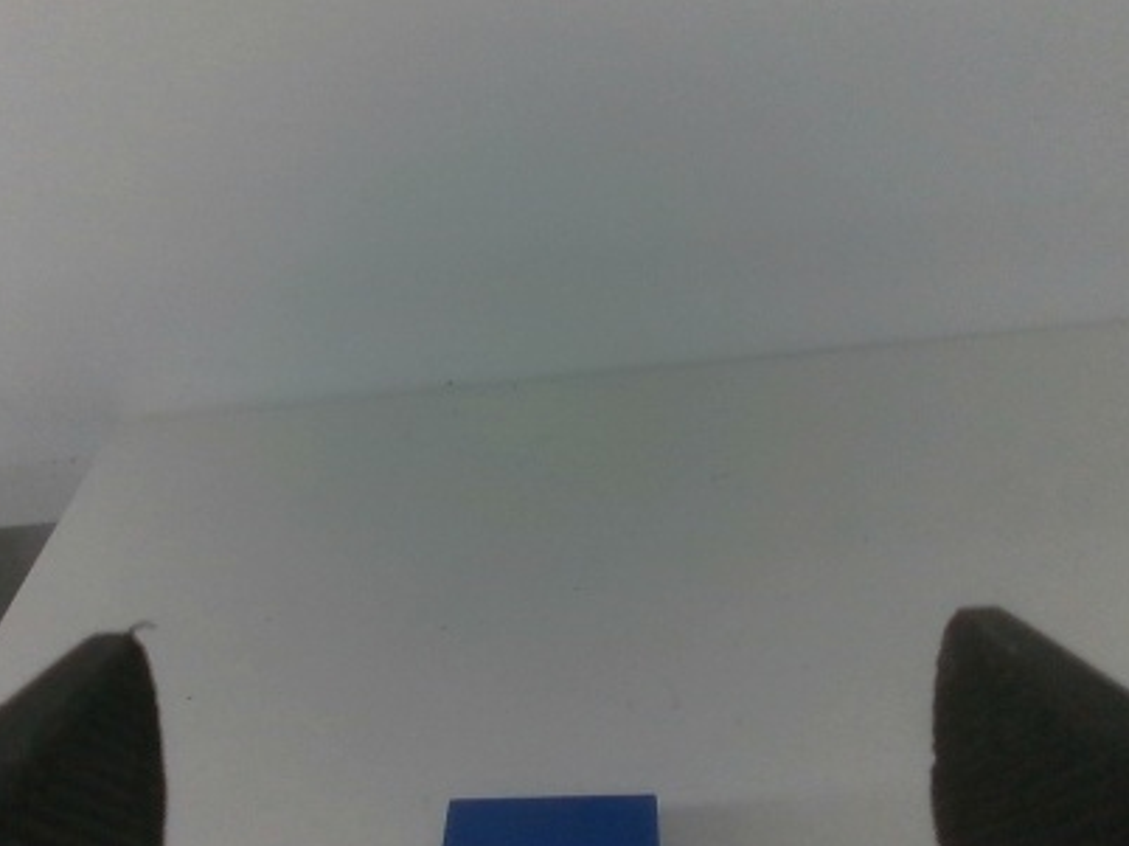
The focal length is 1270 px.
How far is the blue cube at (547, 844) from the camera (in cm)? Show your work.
Actual size: about 5.0 cm
Edges: (442, 844), (658, 844)
Size in the image = 658 - 442 = 216 px
Depth = focal length * actual size / size in the image = 1270 * 5.0 / 216 = 29.4 cm
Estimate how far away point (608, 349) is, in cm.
64.0
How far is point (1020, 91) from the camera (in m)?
0.584
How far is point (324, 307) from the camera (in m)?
0.627
